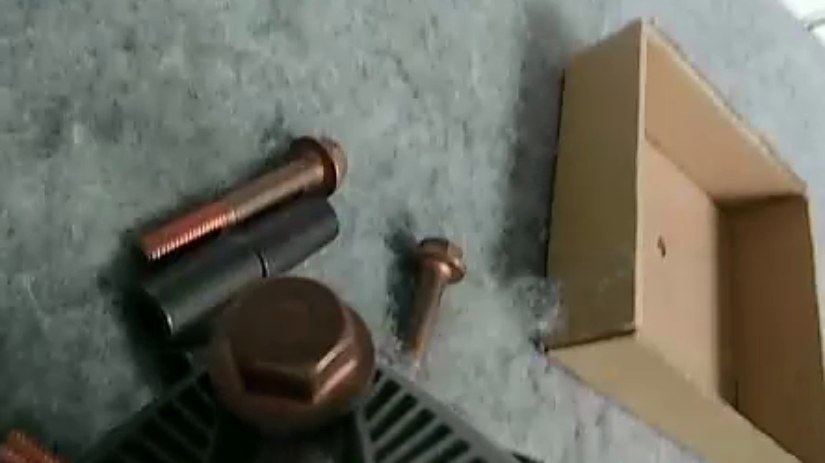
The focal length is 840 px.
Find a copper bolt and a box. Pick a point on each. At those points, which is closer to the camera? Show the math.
Copper bolt: pixel (316, 162), depth ≈ 24.6 cm
Box: pixel (680, 261), depth ≈ 39.5 cm
Depths: 24.6 < 39.5
Closer to the camera: copper bolt
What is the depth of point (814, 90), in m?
0.609
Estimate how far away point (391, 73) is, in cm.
29.8
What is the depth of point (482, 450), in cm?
10.1
